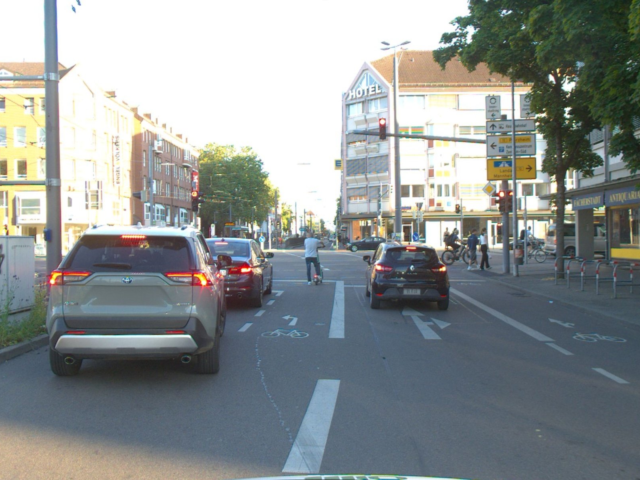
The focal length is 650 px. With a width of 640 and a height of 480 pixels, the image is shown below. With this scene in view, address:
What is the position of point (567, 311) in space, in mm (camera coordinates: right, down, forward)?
(5363, 1479, 13998)

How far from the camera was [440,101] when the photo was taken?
6898cm

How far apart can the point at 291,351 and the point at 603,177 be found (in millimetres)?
23326

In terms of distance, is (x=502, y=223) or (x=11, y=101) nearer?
(x=11, y=101)

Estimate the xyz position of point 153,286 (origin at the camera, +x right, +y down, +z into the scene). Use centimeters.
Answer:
(-172, 45, 666)

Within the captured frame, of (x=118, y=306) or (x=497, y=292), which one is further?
(x=497, y=292)

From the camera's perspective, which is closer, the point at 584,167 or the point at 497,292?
the point at 497,292

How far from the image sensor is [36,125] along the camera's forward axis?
225 feet

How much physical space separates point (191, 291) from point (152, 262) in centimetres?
105

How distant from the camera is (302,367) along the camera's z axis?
8.05 m

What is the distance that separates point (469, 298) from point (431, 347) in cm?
778

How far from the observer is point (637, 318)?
478 inches

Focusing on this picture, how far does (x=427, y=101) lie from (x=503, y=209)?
13.7m

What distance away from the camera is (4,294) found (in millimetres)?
9093

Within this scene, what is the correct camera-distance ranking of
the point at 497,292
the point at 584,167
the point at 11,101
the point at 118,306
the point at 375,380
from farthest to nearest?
the point at 11,101 > the point at 584,167 > the point at 497,292 > the point at 375,380 > the point at 118,306

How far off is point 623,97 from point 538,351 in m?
7.58

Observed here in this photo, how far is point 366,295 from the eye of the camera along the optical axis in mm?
17560

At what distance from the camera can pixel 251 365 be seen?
8068mm

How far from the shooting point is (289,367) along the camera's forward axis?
26.3 ft

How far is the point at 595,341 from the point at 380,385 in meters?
4.80

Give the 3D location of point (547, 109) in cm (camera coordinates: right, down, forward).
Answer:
(730, -400, 2071)

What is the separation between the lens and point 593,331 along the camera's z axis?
11.1m

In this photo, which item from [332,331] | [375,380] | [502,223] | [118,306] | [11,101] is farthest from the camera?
[502,223]
